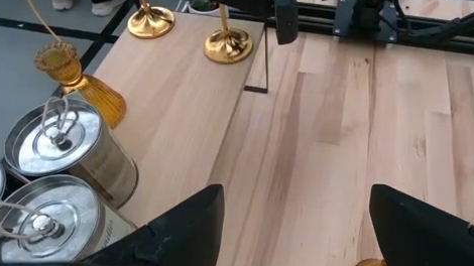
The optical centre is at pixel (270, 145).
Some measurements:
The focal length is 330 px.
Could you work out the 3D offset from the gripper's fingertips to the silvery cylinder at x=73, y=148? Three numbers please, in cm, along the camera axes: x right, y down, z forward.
(-16.7, -1.7, 14.9)
